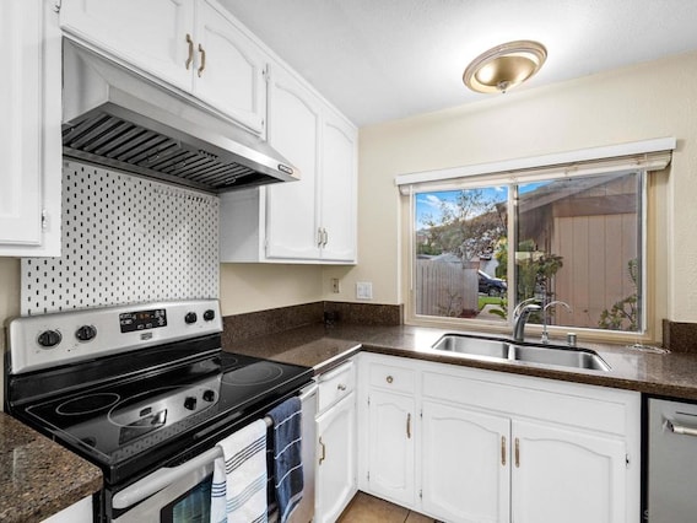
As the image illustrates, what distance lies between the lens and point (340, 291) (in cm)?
253

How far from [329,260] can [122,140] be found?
1.26 meters

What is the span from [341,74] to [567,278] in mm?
1723

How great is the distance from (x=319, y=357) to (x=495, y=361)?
78cm

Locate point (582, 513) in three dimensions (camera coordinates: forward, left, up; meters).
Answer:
(1.36, -0.93, -1.01)

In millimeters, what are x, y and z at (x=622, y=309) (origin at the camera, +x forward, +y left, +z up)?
(1866, -1497, -266)

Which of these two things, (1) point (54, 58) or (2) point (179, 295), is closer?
(1) point (54, 58)

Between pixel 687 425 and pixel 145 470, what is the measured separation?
168 centimetres

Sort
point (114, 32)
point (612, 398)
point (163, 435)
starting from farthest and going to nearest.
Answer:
point (612, 398) → point (114, 32) → point (163, 435)

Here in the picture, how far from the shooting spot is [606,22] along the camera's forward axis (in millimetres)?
1445

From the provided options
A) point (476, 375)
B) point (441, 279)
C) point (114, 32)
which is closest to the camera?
point (114, 32)

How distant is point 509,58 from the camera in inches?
59.9

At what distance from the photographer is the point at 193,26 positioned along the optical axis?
1209 mm

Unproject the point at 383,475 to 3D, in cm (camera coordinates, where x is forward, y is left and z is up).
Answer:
(177, -18, -112)

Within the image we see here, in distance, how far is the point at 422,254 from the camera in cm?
241

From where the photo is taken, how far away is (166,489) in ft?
2.60

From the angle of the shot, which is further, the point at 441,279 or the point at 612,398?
the point at 441,279

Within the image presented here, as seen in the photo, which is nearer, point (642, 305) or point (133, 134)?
point (133, 134)

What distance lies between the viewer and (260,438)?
3.35 feet

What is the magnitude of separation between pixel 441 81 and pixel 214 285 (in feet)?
5.39

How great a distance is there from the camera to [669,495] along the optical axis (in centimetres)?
121

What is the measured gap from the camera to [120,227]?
128 centimetres

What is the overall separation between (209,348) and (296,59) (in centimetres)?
146
